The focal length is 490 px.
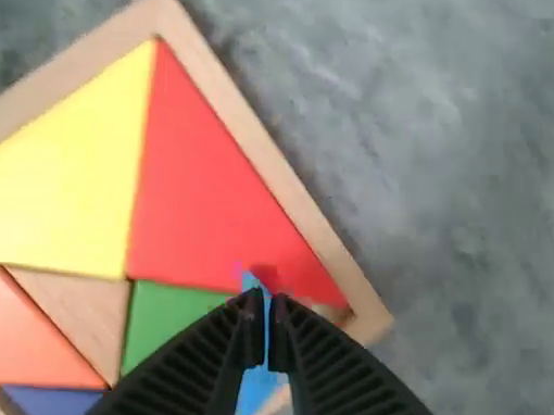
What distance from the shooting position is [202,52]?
148 mm

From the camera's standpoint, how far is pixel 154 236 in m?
0.15

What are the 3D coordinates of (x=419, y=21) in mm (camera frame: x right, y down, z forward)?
(47, -61, 164)

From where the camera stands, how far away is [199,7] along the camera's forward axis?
0.16 meters

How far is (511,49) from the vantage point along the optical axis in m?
0.17

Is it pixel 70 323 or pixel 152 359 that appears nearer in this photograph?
pixel 152 359

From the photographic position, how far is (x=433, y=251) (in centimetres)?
17.2

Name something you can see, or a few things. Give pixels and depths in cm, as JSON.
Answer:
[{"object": "tray", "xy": [275, 184], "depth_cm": 15.5}]

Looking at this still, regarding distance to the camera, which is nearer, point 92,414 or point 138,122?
point 92,414

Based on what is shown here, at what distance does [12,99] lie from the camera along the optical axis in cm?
14.5

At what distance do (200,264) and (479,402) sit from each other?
11.5cm

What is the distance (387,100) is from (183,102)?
0.07 metres

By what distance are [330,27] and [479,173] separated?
2.80 inches

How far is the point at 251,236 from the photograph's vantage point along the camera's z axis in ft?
0.50

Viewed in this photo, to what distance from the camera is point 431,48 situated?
6.51 inches

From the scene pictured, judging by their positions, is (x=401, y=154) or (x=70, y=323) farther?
(x=401, y=154)

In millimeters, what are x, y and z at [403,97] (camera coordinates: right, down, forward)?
(43, -37, 167)

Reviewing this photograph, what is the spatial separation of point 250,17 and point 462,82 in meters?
0.07
